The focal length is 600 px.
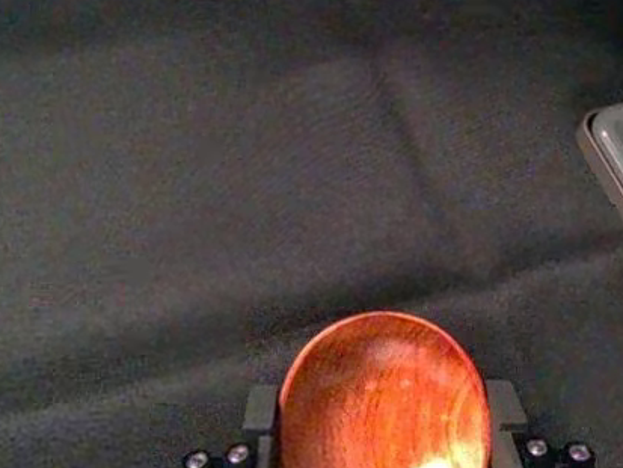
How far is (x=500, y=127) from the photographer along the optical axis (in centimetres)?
23.6

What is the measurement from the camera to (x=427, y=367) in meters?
0.159

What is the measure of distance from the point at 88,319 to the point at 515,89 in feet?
0.618

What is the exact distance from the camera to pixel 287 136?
0.235m

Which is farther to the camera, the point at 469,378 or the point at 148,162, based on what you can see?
the point at 148,162

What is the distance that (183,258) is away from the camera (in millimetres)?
216

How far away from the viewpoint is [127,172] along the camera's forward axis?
0.229 m

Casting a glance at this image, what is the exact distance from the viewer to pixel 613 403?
0.193m

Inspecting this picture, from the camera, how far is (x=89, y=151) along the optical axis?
23.3 centimetres

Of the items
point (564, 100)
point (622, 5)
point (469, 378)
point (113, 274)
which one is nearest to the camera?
point (469, 378)

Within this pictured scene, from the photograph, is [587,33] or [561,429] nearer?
[561,429]

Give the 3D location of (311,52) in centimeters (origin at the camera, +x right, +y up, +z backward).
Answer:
(0.0, 7.9, -25.2)

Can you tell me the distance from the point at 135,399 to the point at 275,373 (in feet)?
0.149

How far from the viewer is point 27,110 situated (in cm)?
24.1

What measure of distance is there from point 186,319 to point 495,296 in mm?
107

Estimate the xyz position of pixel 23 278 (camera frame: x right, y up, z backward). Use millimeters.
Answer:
(-101, -15, -214)

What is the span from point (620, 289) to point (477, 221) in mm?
56

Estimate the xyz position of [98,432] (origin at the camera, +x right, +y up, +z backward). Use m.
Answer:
(-0.066, -0.062, -0.194)

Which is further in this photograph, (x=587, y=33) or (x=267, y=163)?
(x=587, y=33)

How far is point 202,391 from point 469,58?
17.2 centimetres

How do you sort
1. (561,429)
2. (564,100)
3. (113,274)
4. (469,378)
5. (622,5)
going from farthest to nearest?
(622,5) → (564,100) → (113,274) → (561,429) → (469,378)

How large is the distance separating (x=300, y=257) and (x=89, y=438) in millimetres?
88

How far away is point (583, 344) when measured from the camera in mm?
201
